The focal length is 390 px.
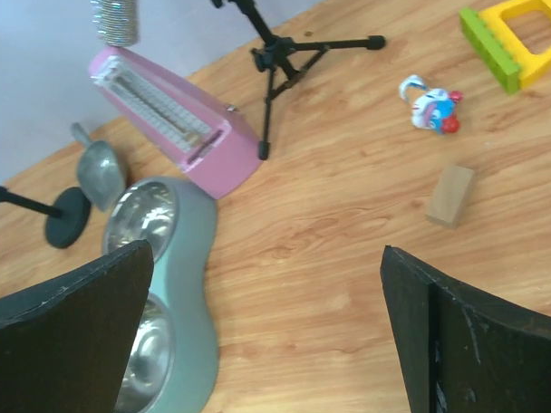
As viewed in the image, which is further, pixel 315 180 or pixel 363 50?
pixel 363 50

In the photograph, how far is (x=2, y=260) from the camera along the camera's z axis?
29.57 inches

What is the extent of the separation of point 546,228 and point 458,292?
0.890 feet

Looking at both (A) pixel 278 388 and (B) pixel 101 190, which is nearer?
(A) pixel 278 388

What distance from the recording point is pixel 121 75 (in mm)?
371

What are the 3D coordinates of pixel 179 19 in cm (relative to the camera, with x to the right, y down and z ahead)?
(-13.4, -26.3, 54.5)

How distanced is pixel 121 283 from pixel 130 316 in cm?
1.3

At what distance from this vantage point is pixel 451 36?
40.8cm

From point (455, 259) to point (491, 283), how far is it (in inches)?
1.32

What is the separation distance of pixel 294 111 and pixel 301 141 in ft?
0.159

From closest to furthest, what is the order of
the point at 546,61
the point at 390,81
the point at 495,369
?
the point at 495,369 < the point at 546,61 < the point at 390,81

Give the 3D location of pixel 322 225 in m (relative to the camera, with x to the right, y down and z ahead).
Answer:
(0.050, 0.020, 0.412)

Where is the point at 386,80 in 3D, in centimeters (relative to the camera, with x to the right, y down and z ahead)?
(12.5, -14.2, 43.3)

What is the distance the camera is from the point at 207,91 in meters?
0.597

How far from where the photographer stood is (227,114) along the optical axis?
1.524ft

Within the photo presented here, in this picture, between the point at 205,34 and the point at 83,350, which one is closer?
the point at 83,350

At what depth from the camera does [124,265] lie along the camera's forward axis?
0.411ft

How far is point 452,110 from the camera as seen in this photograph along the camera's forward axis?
350 millimetres

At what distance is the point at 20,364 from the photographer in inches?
2.99

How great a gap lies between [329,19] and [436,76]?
18.6 centimetres

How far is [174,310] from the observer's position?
16.29 inches

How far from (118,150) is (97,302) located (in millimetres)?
618

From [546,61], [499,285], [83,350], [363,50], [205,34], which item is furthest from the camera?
[205,34]
